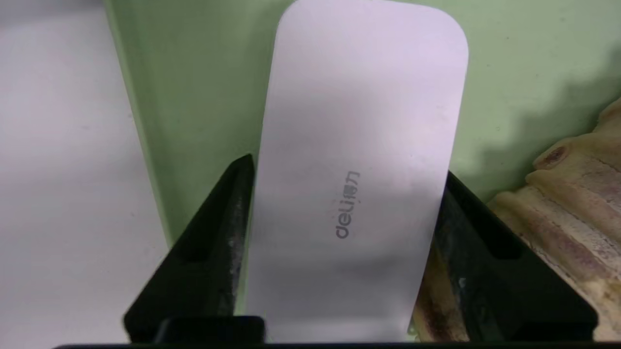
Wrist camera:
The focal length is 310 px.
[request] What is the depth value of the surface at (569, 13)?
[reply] 11.6cm from the camera.
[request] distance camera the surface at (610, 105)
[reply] It's roughly 11.2cm from the lens.
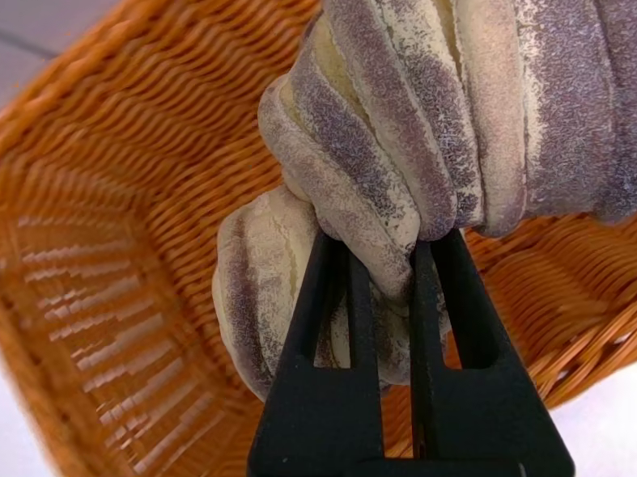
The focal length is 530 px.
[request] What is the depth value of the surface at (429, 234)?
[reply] 10.1cm from the camera.
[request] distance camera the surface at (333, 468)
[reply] It's roughly 6.6cm from the lens.
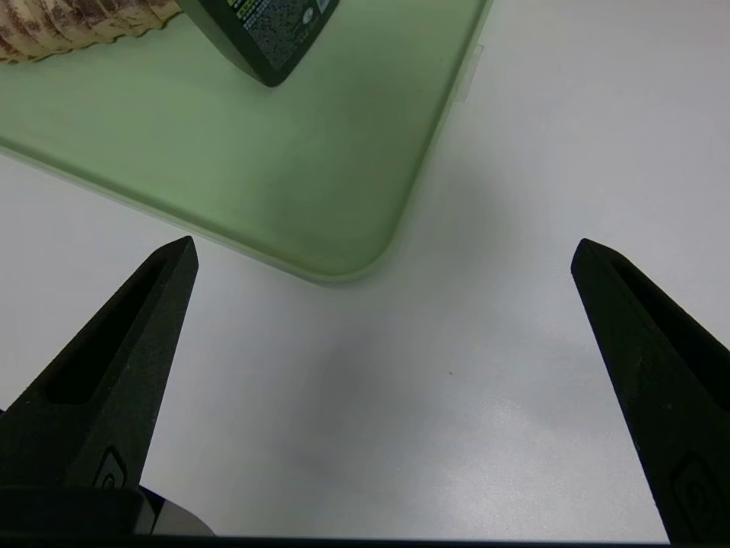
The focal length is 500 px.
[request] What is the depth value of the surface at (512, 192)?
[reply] 24.6cm from the camera.
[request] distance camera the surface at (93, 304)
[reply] It's roughly 27.2cm from the lens.
